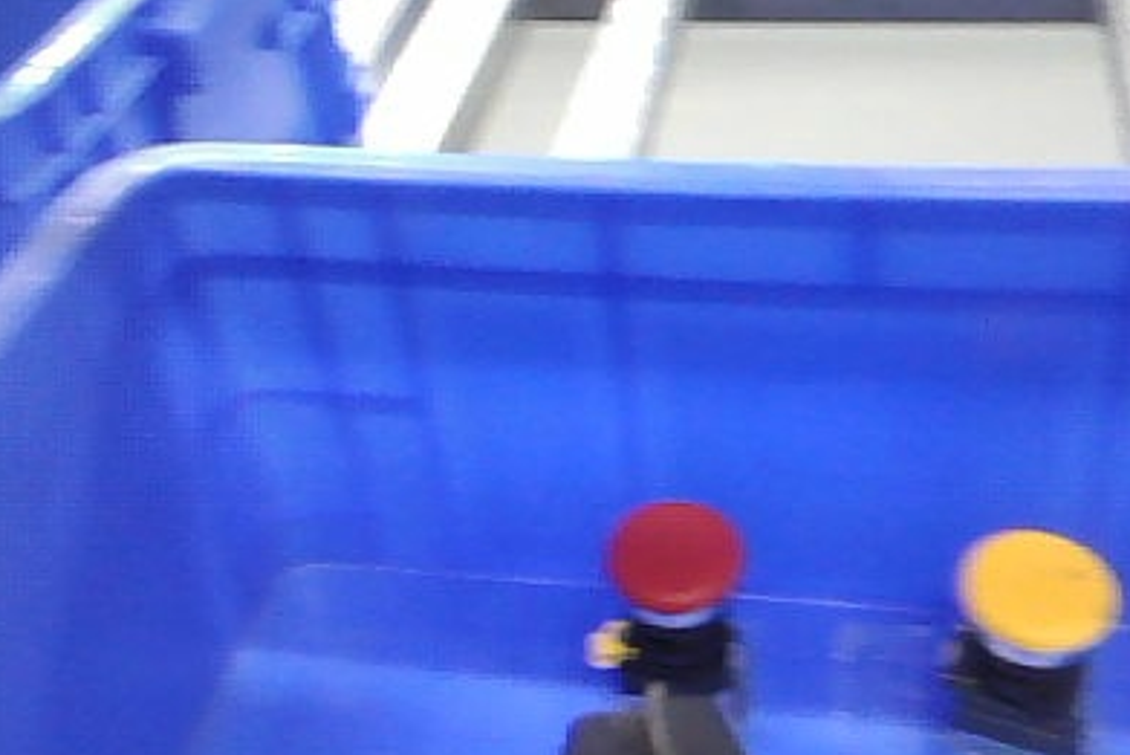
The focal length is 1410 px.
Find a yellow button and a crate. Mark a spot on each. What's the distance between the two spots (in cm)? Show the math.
Yellow button: at (1038, 588), depth ≈ 35.7 cm
Crate: at (145, 695), depth ≈ 40.3 cm
Gap in the image plane ≈ 24.3 cm
Depth gap = 40.3 - 35.7 = 4.6 cm
Total distance = sqrt(gap in the image plane^2 + depth gap^2) = sqrt(24.3^2 + 4.6^2) = 24.7 cm
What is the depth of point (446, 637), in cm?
45.4
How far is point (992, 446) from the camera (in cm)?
40.0
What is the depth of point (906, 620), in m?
0.445
